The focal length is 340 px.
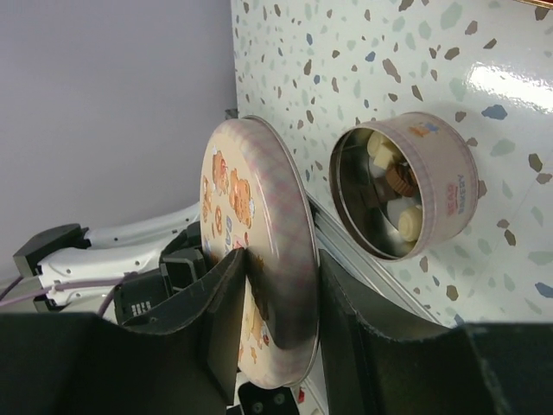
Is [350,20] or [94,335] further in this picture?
[350,20]

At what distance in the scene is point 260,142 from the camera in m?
0.135

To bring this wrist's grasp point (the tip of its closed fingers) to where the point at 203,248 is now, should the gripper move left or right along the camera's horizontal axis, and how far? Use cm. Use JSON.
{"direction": "left", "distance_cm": 5.3}

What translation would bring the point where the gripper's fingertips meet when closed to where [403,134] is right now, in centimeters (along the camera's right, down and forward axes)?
(10.1, -8.3, 13.2)

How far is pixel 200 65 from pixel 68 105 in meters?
0.268

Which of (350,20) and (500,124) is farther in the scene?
(350,20)

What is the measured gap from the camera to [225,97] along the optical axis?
779mm

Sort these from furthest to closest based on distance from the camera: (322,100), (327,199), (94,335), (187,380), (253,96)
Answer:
(253,96) > (327,199) > (322,100) > (187,380) > (94,335)

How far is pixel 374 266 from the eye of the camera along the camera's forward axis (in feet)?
1.519

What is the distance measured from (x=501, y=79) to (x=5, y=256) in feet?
3.107

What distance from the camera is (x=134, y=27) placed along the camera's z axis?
61.7cm

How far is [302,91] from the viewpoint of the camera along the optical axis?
1.624ft

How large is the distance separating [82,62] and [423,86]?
1.966 ft

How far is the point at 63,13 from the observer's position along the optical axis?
22.04 inches

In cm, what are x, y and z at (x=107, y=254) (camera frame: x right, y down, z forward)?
(-21.9, 5.2, 42.0)

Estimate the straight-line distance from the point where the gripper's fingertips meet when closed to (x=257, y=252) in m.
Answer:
0.018

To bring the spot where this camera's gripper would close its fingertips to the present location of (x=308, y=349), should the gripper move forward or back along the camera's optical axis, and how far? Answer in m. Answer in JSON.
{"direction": "back", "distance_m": 0.019}

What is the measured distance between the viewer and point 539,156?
241 millimetres

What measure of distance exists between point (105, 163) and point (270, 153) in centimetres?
71.9

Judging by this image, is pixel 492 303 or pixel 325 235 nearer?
pixel 492 303

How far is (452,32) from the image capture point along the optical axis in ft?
0.889

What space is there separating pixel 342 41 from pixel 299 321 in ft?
1.181

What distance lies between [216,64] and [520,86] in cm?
62.3

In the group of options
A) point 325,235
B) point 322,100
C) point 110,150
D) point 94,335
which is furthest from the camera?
point 110,150

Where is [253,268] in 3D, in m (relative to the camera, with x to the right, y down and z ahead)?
(-0.012, 0.023, 0.140)

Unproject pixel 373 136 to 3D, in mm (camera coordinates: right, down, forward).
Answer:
(95, -81, 357)

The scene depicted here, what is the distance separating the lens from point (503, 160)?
265mm
